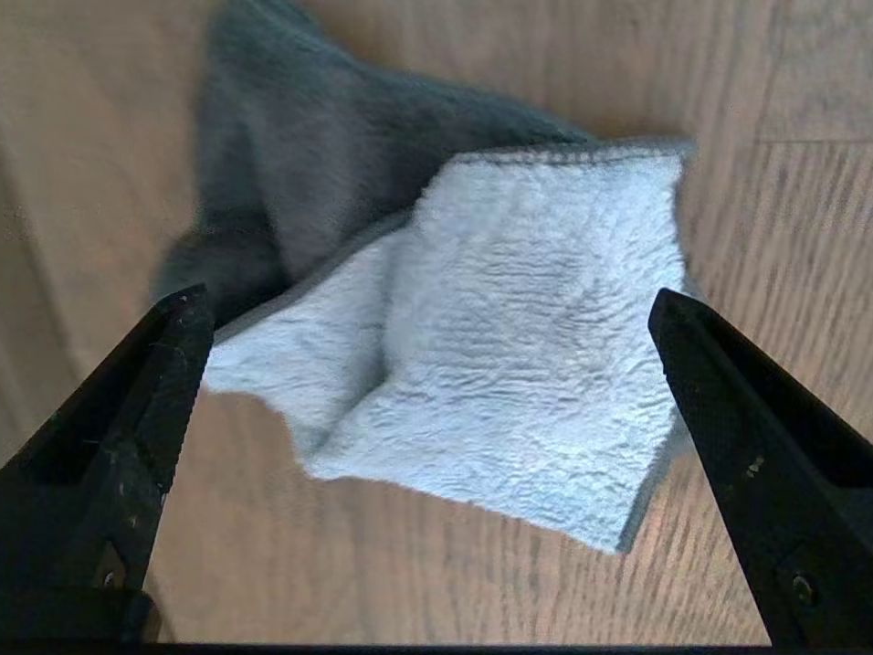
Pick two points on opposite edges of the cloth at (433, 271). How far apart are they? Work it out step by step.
Actual span ≈ 12.4 cm
Endpoints: (381, 479), (479, 94)
Apparent span = √((479 - 381)² + (479 - 94)²) = 397 px
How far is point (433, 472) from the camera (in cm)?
20.2
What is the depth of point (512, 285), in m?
0.161
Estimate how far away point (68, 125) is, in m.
0.195
